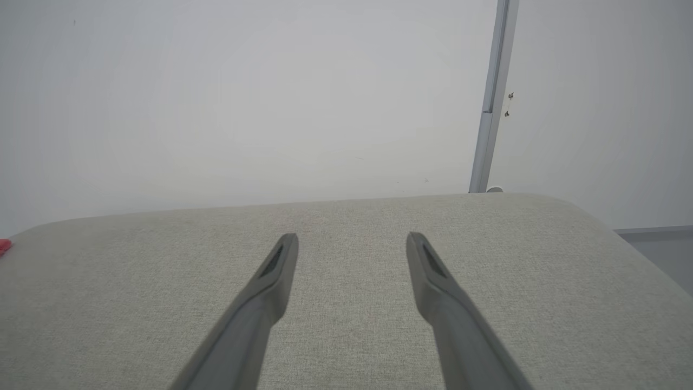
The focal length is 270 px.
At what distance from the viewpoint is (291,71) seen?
0.521 m

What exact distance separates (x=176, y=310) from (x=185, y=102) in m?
0.434

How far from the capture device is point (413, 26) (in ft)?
1.597

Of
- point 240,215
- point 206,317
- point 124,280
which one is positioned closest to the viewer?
point 206,317

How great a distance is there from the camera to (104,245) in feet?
1.328

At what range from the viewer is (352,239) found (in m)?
0.358

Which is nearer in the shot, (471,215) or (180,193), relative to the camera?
(471,215)

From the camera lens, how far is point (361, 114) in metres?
0.558

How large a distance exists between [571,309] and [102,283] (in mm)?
522

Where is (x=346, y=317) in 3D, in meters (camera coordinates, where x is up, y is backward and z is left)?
(-0.117, -0.256, -0.001)

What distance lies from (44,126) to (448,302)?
2.872ft

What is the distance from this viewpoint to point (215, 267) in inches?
12.98

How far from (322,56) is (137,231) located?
44.5 cm

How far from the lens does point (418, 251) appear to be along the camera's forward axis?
0.306ft

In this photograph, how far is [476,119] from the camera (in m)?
0.560

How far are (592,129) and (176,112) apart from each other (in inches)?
37.11

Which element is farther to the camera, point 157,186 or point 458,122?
point 157,186

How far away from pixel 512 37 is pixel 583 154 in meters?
0.356

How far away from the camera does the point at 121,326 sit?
0.880ft

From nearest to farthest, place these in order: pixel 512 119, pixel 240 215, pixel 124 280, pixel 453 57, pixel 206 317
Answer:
pixel 206 317 < pixel 124 280 < pixel 240 215 < pixel 453 57 < pixel 512 119

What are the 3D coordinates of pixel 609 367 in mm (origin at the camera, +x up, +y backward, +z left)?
(-137, -201, -208)

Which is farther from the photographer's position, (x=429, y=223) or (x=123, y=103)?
(x=123, y=103)

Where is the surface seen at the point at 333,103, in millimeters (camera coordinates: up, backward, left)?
(183, -549, 25)
